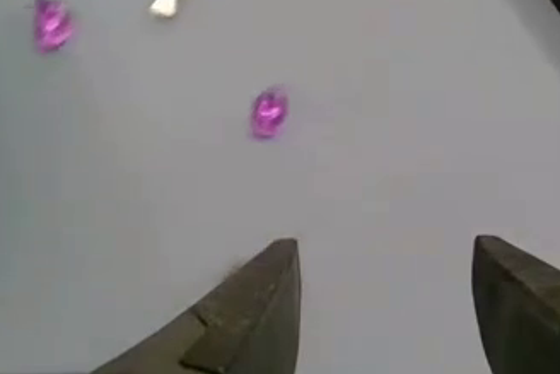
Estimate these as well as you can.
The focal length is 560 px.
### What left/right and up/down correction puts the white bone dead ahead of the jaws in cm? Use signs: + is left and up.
[8.7, 4.0]

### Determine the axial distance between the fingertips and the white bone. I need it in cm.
16.6

